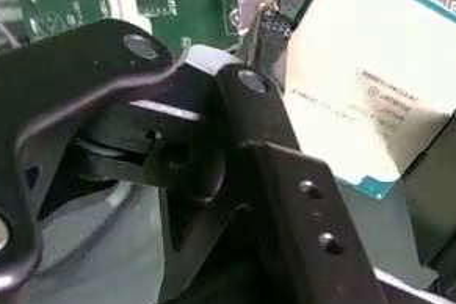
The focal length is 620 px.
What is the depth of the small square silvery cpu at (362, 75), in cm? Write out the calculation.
Physical span ≈ 4.5 cm
Edges: (291, 33), (446, 124)
Span in the image = √((446 - 291)² + (124 - 33)²) = 180 px
Distance = focal length × physical span / span in the image = 620 × 4.5 / 180 = 15.5 cm
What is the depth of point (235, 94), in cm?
10.8
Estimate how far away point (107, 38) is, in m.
0.10
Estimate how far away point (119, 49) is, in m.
0.10
